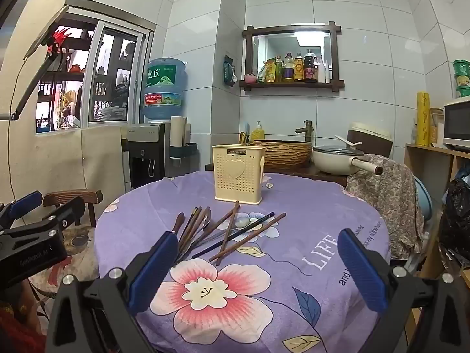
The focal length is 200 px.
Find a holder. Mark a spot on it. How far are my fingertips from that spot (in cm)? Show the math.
Where the fingertips would meet: pixel (260, 229), depth: about 12.9 cm
Holder: pixel (238, 174), depth: about 53.7 cm
Ahead = object depth - fingertip depth = 53.7 - 12.9 = 40.8 cm
Right of the fingertips: about -5.4 cm
Down from the fingertips: about -3.7 cm
Distance = sqrt(ahead^2 + right^2 + down^2) = sqrt(40.8^2 + (-5.4)^2 + (-3.7)^2) = 41.3 cm
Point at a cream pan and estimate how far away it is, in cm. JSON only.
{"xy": [336, 158], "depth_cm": 89.4}
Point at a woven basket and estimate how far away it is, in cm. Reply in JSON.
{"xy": [281, 151], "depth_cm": 102.7}
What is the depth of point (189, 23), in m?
1.08
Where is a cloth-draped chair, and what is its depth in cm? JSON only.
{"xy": [385, 189], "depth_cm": 83.1}
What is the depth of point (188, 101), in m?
1.19
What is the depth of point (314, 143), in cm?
137.2
